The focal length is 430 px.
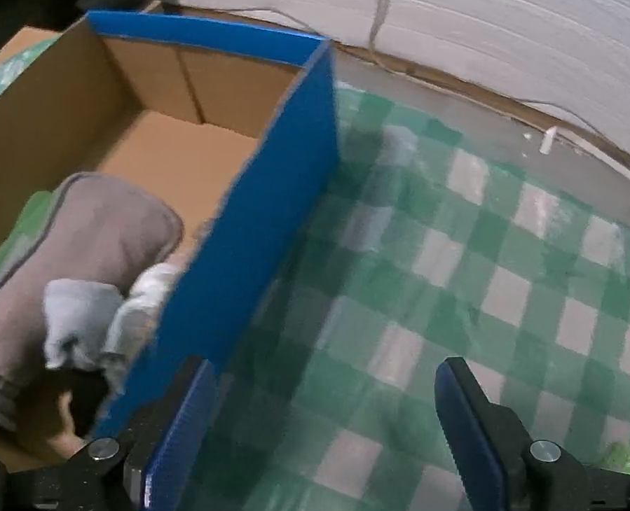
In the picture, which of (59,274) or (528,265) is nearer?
(59,274)

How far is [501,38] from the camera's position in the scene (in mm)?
685

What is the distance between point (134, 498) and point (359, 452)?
0.186 metres

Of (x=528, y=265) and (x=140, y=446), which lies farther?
(x=528, y=265)

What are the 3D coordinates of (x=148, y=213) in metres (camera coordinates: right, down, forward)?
(-0.118, -0.030, 0.292)

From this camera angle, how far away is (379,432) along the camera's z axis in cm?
23.2

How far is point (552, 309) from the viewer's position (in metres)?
0.265

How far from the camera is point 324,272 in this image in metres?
0.272

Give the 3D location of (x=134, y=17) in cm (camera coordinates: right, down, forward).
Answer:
(-13.4, -17.6, 26.6)

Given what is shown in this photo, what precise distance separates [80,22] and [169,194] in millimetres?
169

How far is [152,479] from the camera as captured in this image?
68 mm

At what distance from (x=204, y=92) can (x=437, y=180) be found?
18.9 centimetres

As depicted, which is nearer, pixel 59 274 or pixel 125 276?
pixel 59 274

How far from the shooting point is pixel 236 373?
9.92 inches

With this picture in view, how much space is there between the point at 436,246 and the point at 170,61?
23.8 cm

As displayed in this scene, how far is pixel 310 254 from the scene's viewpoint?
0.280 m

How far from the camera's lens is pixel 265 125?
0.317 m

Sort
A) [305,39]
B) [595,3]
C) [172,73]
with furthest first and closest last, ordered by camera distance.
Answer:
[595,3] → [172,73] → [305,39]

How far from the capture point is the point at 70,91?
0.301 meters

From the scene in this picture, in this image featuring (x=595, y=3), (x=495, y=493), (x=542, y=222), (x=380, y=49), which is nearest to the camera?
(x=495, y=493)

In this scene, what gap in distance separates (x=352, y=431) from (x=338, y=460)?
0.063 feet

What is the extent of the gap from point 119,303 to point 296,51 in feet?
0.574

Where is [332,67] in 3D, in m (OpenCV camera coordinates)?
(0.010, -0.110, 0.237)
